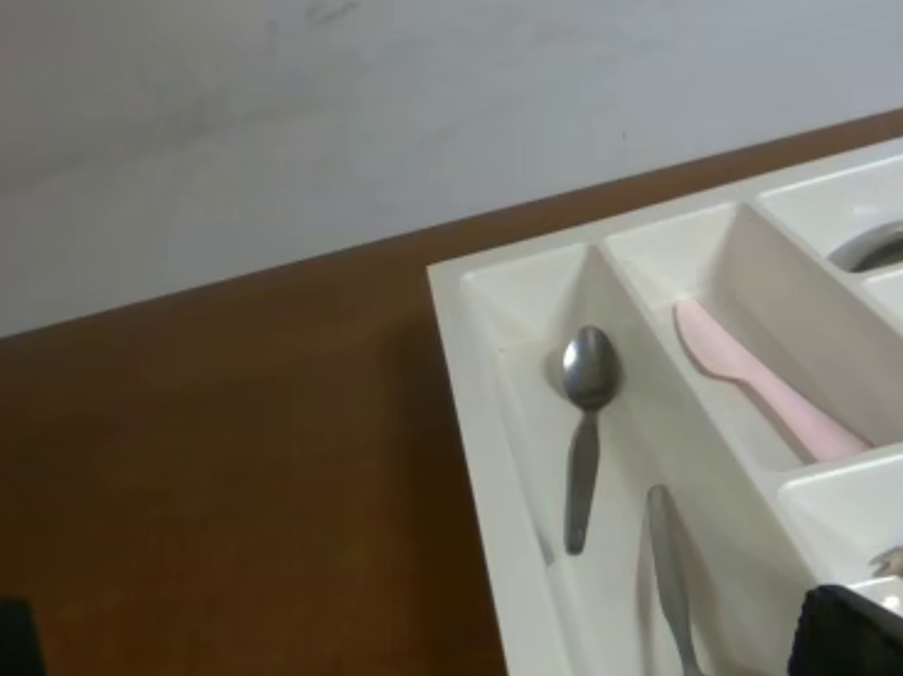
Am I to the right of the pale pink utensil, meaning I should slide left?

No

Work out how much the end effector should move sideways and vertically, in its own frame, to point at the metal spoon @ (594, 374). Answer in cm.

8.3 centimetres right / 10.8 centimetres down

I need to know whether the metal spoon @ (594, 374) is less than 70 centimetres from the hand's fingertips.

Yes

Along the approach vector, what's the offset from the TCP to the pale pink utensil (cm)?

26.5 centimetres

